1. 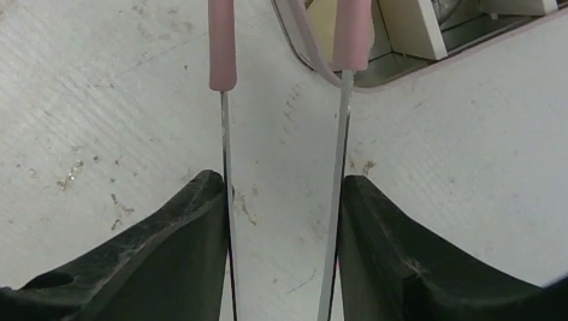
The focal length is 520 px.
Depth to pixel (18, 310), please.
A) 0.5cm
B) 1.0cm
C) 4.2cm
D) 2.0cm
C
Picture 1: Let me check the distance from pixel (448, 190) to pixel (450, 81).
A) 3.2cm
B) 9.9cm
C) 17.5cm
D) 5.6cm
D
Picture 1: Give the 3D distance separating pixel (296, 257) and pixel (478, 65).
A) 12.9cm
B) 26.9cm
A
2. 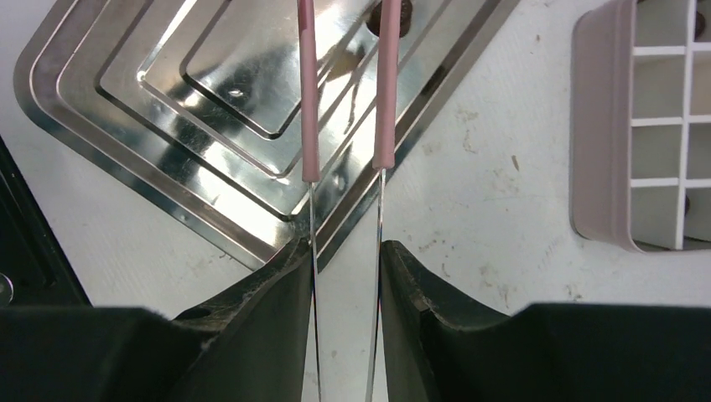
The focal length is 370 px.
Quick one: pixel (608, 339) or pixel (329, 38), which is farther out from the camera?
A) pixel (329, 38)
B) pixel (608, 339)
A
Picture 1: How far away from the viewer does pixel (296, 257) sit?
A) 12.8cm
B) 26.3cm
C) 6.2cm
B
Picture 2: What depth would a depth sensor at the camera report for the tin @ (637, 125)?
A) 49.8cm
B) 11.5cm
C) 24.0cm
C
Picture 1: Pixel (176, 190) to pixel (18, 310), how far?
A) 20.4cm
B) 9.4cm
A
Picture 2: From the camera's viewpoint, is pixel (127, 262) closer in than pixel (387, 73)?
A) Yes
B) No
B
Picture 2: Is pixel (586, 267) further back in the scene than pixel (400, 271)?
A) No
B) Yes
B
